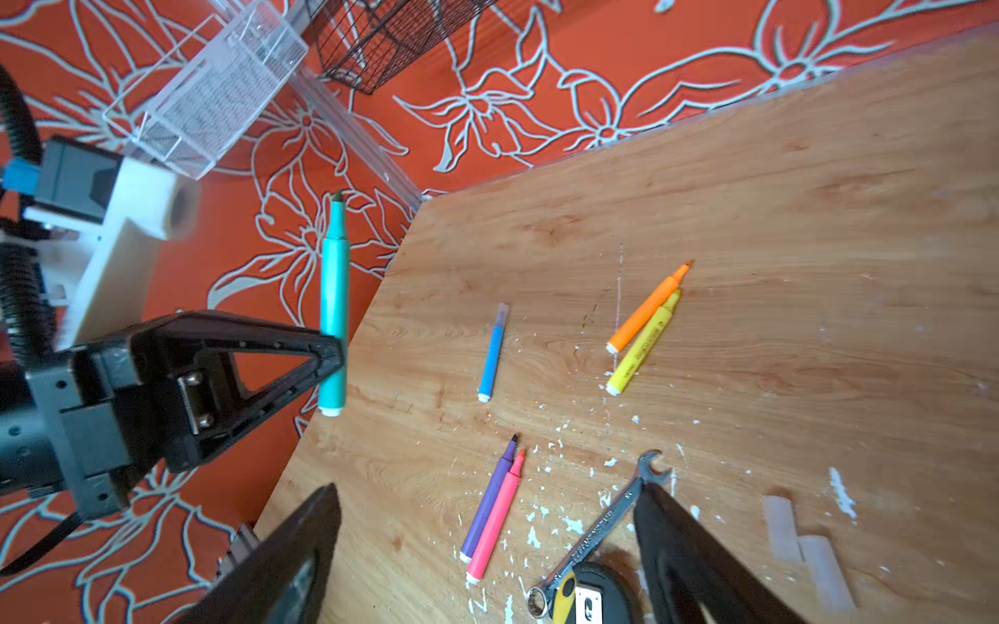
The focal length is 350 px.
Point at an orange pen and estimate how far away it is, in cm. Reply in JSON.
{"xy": [640, 317], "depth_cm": 36.8}
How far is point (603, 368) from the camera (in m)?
0.38
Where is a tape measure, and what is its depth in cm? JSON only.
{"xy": [594, 599], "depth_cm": 25.3}
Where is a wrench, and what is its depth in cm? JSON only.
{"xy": [542, 592], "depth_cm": 29.7}
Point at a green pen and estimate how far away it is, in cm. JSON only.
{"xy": [334, 295], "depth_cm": 19.9}
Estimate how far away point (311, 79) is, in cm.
70.1
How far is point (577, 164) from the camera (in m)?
0.59
